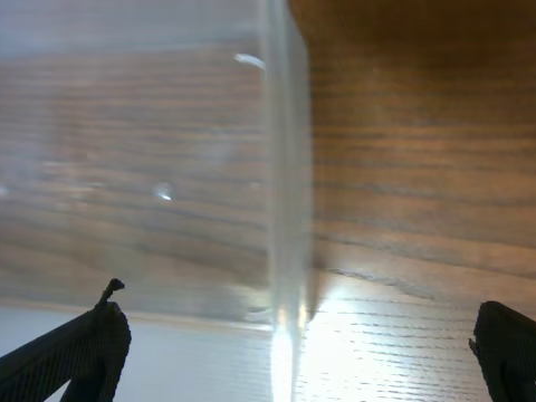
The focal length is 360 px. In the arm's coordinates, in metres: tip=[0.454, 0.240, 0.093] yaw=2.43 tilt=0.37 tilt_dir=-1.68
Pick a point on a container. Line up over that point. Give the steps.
Container: at (128, 166)
Where the gripper would land: (339, 241)
Gap right in the image ≈ -0.126 m
Gap up in the image ≈ 0.038 m
Image right, in the arm's axes = (cos(yaw), sin(yaw)) = (cos(2.43), sin(2.43)) = (-0.757, 0.653)
Image up, in the arm's axes = (-sin(yaw), cos(yaw)) = (-0.653, -0.757)
Move = gap right × image right + gap up × image up = -0.126 × (-0.757, 0.653) + 0.038 × (-0.653, -0.757) = (0.071, -0.111) m
New position = tip + move = (0.454, 0.240) + (0.071, -0.111) = (0.525, 0.129) m
Length of the move = √(0.071² + (-0.111)²) = 0.132 m
Lined up already (within 0.02 m)? 0.132 ≥ 0.02, so no
